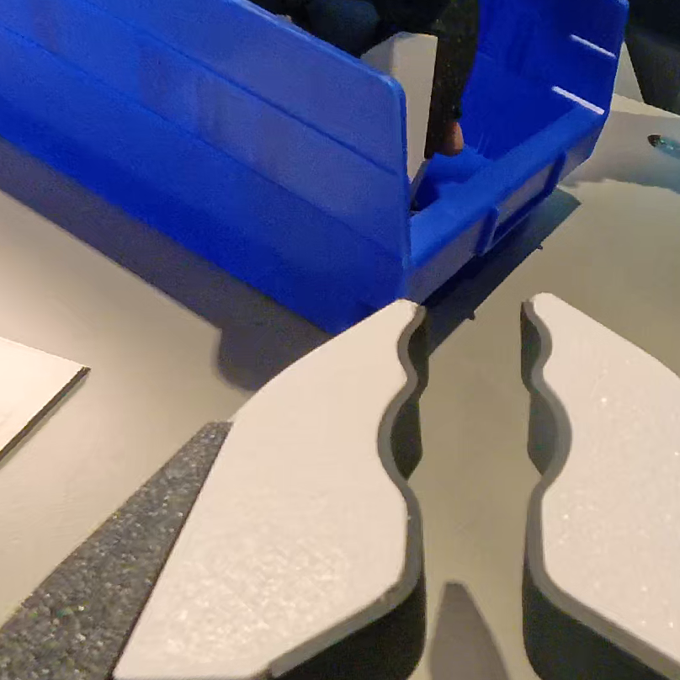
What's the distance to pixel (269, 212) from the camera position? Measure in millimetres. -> Its depth is about 232 millimetres.
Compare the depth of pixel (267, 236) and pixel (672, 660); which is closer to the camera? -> Closer: pixel (672, 660)
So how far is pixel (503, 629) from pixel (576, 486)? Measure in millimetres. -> Approximately 117 millimetres.
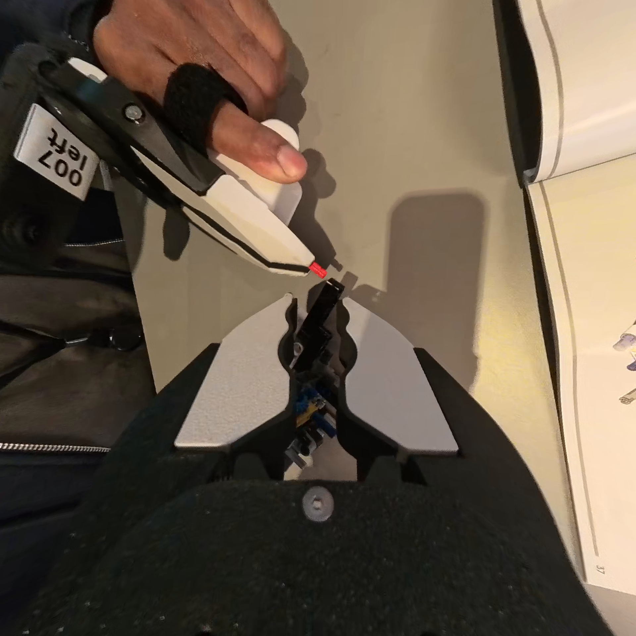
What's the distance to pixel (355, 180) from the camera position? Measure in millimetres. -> Its depth is about 166 millimetres.
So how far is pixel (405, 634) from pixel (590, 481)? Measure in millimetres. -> Approximately 144 millimetres.
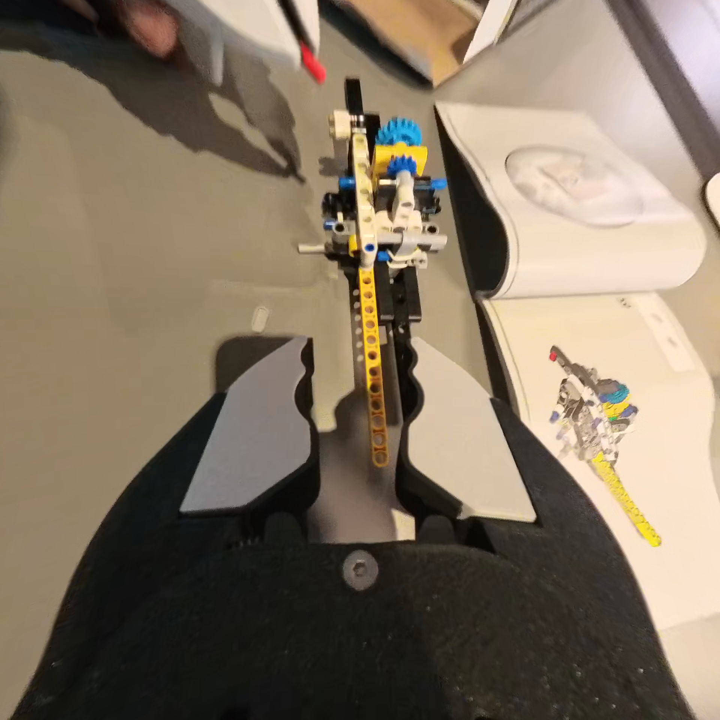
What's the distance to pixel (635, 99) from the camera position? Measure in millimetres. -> Its depth is about 260 millimetres.
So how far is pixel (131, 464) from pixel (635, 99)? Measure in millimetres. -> Approximately 455 millimetres.
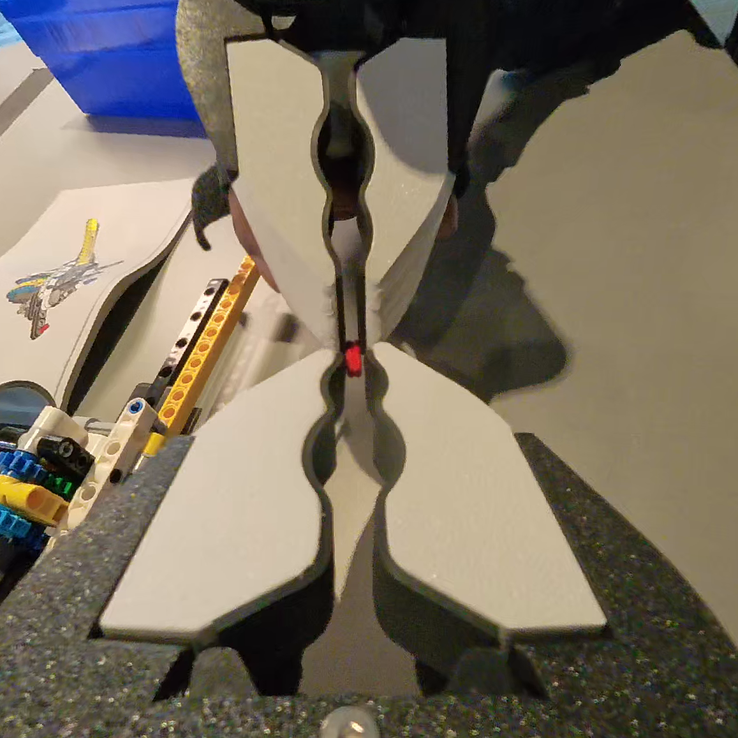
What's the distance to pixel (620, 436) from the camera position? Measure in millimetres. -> Its depth is about 175 millimetres.
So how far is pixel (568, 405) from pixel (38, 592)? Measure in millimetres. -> Approximately 168 millimetres.
